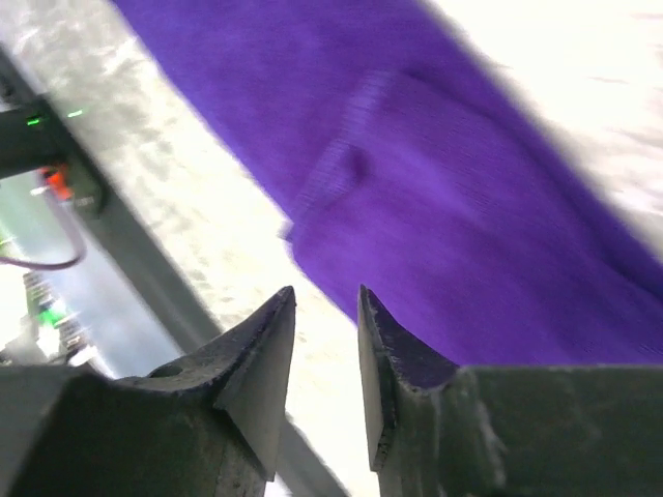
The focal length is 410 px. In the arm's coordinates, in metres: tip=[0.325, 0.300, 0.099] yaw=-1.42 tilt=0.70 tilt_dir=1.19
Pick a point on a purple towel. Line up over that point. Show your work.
Purple towel: pixel (420, 191)
Where the gripper would land: (422, 217)
Offset right in the image ≈ -0.003 m
Offset up in the image ≈ 0.014 m
Image right, in the arm's axes = (cos(yaw), sin(yaw)) = (cos(-1.42), sin(-1.42)) = (0.150, -0.989)
Image up, in the arm's axes = (-sin(yaw), cos(yaw)) = (0.989, 0.150)
Move = offset right · image right + offset up · image up = -0.003 · (0.150, -0.989) + 0.014 · (0.989, 0.150) = (0.013, 0.005) m
New position = tip + move = (0.325, 0.300) + (0.013, 0.005) = (0.338, 0.305) m
Length of the move = √(0.013² + 0.005²) = 0.014 m
Lined up to begin with (within 0.02 m)? 0.014 < 0.02, so yes
